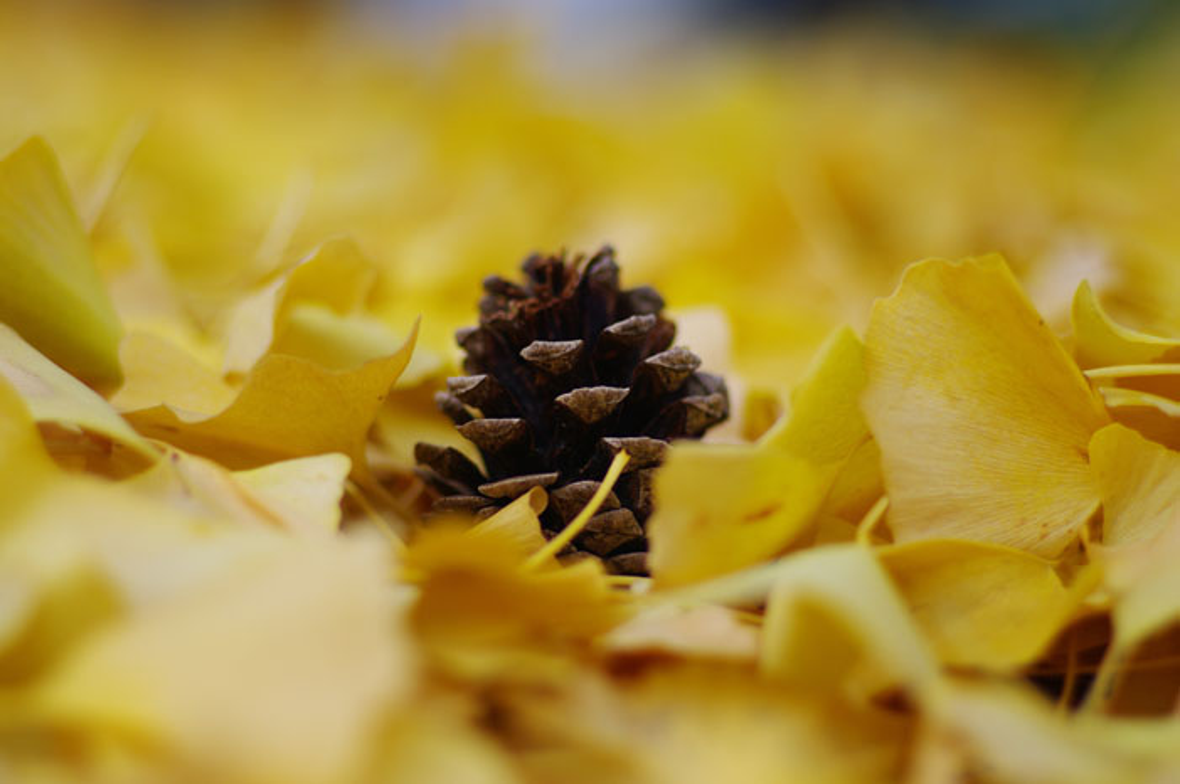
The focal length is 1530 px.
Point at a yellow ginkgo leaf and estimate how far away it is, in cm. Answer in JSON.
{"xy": [978, 411], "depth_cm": 21.5}
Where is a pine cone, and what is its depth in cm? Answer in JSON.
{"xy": [569, 402], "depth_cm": 22.2}
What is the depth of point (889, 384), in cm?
21.4
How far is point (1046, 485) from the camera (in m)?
0.21
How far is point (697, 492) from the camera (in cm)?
18.8
